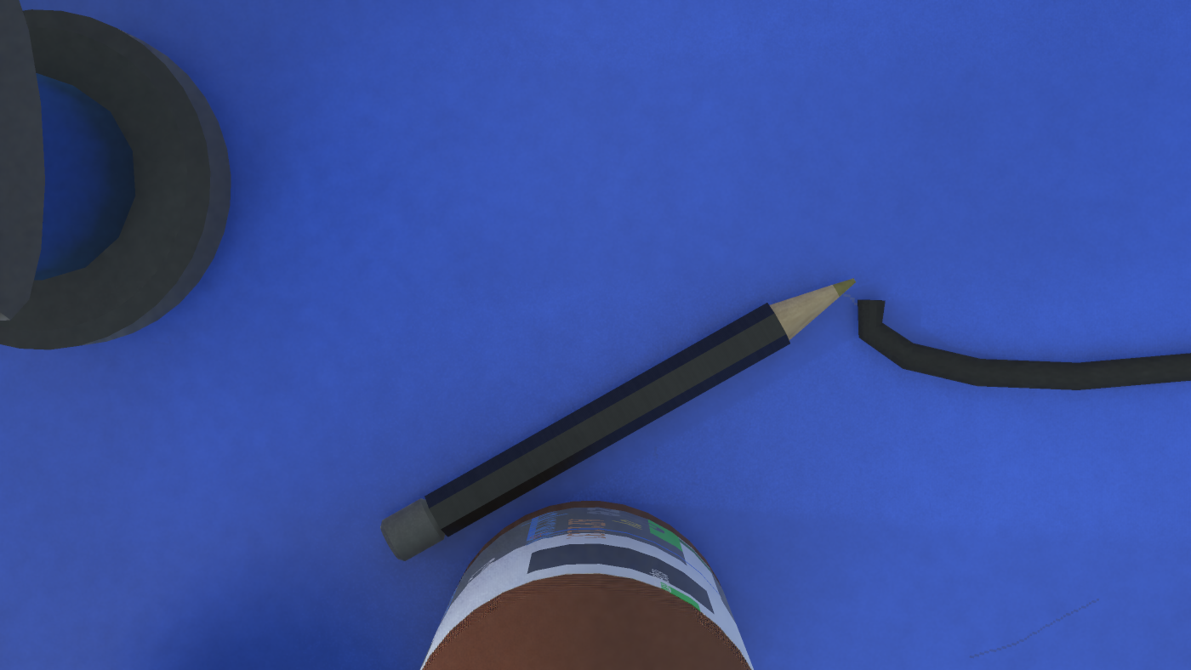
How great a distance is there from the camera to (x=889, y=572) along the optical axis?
51.2cm

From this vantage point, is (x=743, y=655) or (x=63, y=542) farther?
(x=63, y=542)

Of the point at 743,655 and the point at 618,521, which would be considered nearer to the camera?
the point at 743,655

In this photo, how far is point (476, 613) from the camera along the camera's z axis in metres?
0.383

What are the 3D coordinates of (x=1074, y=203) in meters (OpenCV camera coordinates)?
(0.104, -0.029, 0.509)

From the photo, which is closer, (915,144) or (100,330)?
(100,330)

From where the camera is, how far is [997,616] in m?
0.512

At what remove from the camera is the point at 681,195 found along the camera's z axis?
0.509 meters

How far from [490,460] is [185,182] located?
0.293ft

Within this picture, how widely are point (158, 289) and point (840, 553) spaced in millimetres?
157

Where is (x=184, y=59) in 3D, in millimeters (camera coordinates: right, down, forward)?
(-89, -60, 508)

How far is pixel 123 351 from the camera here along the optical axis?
0.510 meters

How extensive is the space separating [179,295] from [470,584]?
0.332ft

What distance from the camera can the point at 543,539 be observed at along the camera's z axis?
448mm

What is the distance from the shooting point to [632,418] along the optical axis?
0.501m

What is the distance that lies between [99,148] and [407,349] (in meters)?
0.094

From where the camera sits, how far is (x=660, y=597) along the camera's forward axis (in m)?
0.379
